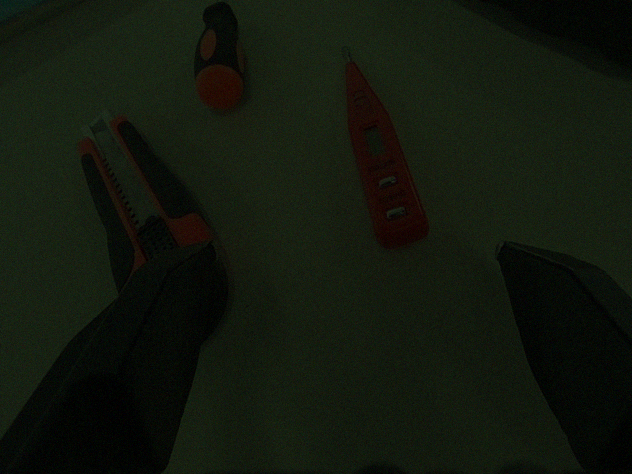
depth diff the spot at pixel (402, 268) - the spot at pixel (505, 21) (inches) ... -1.7
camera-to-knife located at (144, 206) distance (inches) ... 6.3
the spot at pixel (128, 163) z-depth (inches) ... 7.0
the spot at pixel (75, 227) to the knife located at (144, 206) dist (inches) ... 1.4
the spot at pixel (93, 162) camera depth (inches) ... 7.3
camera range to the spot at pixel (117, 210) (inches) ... 6.4
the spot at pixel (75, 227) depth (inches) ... 6.8
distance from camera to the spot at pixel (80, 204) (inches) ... 7.0
